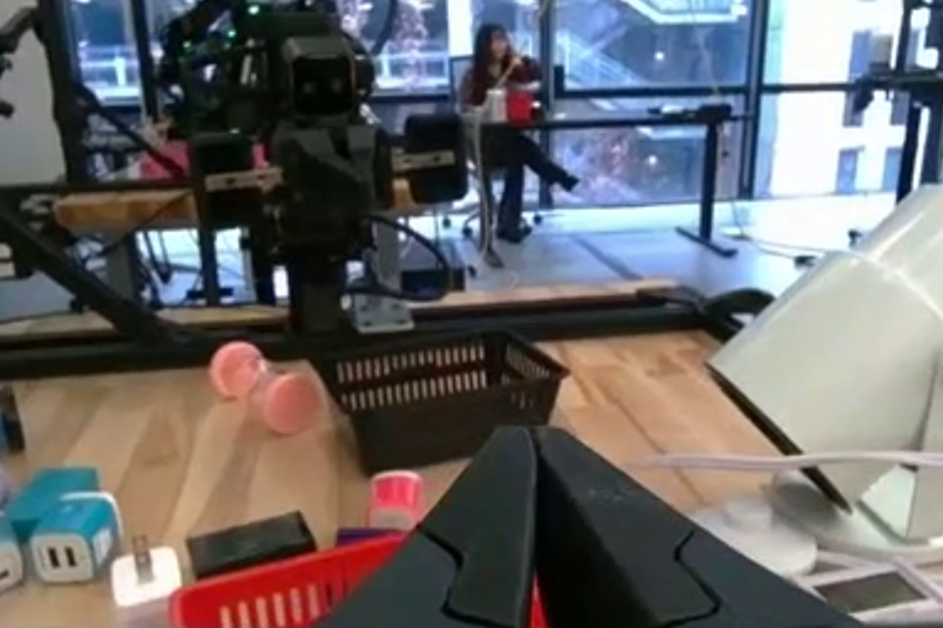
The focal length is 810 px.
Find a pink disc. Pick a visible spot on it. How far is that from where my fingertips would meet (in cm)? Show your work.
Where the fingertips would meet: pixel (546, 468), depth ≈ 10.9 cm
Pink disc: pixel (289, 405), depth ≈ 57.2 cm
Forward = object depth - fingertip depth = 57.2 - 10.9 = 46.3 cm
Right of the fingertips ≈ -13.8 cm
Down from the fingertips ≈ 3.4 cm
Distance = √(forward² + right² + down²) = √(46.3² + (-13.8)² + 3.4²) = 48.4 cm
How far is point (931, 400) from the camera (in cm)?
38.0
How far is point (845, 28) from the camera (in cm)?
445.0
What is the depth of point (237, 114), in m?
0.555
